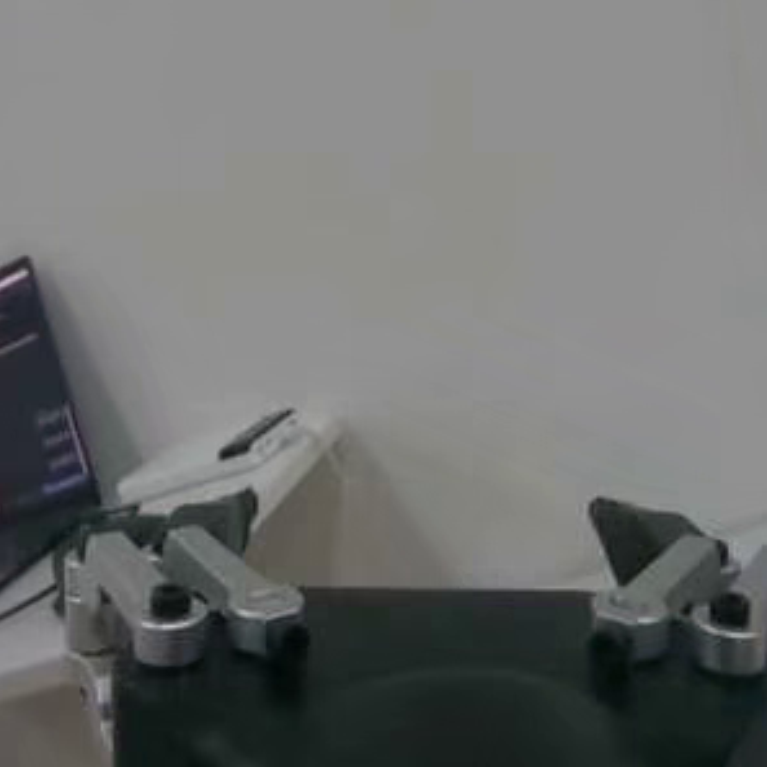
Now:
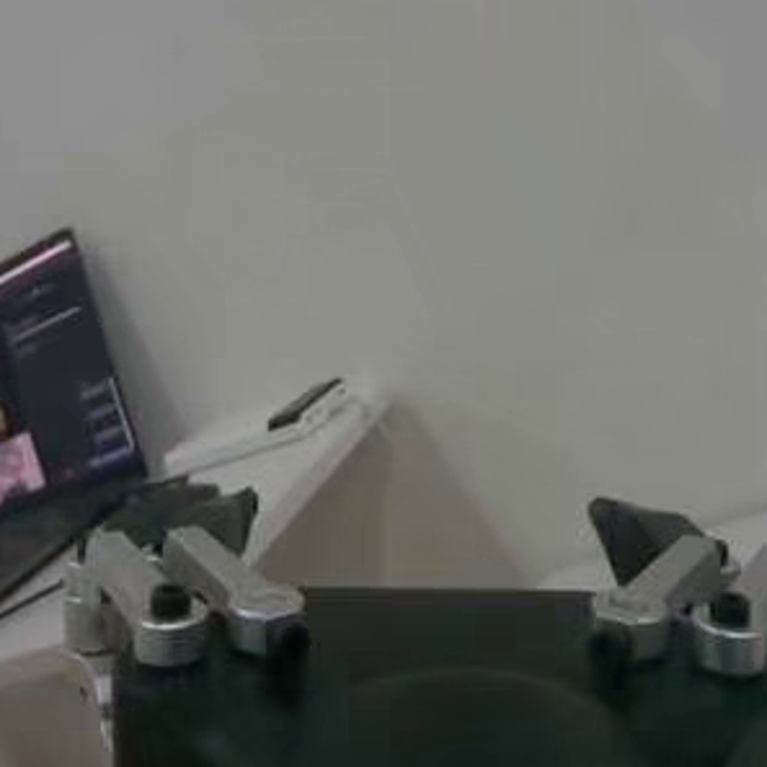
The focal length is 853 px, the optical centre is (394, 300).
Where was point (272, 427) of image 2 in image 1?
[223, 457]
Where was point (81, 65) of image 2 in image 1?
[43, 99]
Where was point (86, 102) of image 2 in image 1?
[47, 134]
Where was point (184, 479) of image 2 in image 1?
[136, 507]
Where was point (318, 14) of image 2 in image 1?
[275, 57]
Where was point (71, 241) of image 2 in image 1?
[28, 270]
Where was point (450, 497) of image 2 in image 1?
[398, 526]
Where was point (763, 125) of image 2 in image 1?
[695, 174]
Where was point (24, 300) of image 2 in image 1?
out of view
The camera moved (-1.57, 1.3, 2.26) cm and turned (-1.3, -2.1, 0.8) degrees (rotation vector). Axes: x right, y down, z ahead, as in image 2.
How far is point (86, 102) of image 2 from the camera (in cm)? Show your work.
Same point in image 1: (47, 134)
Lens distortion: small
Corrected for the turn = (47, 134) rotated by (1.3, 2.1, -0.8) degrees = (79, 121)
Disparity in y = 121 − 102 = 19 px
Pixels from centre = 121 − 300 = -179 px
Depth = (focal length × move down − pixels from centre × move ahead) / disparity = (853 × 1.3 − (-179) × 2.26) / 19 = (1108.9 − (-404.54)) / 19 = 1513.44 / 19 = 79.7 cm
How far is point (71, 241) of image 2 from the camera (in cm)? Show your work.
Same point in image 1: (28, 270)
Lens distortion: small
Corrected for the turn = (28, 270) rotated by (1.3, 2.1, -0.8) degrees = (64, 256)
Disparity in y = 256 − 241 = 15 px
Pixels from centre = 256 − 300 = -44 px
Depth = (focal length × move down − pixels from centre × move ahead) / disparity = (853 × 1.3 − (-44) × 2.26) / 15 = (1108.9 − (-99.44)) / 15 = 1208.34 / 15 = 80.6 cm
